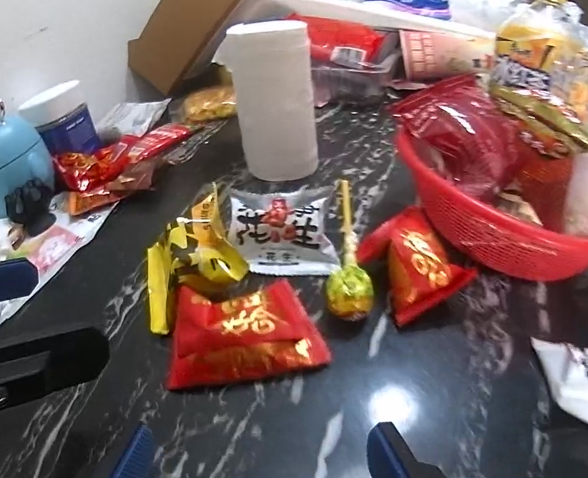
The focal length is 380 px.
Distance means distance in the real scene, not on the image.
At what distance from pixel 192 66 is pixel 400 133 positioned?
0.365 metres

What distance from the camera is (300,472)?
13.8 cm

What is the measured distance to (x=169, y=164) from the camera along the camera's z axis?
35.6 cm

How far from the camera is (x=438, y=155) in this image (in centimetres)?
24.7

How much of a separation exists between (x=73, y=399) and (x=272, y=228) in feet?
0.494

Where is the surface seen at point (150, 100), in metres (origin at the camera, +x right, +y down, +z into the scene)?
(-0.219, -0.231, 0.559)

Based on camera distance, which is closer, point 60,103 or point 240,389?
point 240,389

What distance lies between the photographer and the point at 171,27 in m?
0.445

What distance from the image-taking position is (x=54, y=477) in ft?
0.435

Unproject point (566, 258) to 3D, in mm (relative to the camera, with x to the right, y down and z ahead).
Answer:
(153, 1, 177)

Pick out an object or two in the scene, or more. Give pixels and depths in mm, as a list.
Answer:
- red basket (506, 248): 192 mm
- red packet (242, 336): 171 mm

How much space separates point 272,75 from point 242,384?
0.214 m

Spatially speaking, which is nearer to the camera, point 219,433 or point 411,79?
point 219,433

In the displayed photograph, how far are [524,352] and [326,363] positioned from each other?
11.1cm

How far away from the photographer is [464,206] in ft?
0.616

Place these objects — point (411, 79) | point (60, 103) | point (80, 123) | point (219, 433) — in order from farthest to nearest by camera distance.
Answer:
1. point (411, 79)
2. point (80, 123)
3. point (60, 103)
4. point (219, 433)

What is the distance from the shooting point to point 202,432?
0.154 meters

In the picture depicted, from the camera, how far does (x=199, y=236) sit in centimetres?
20.2
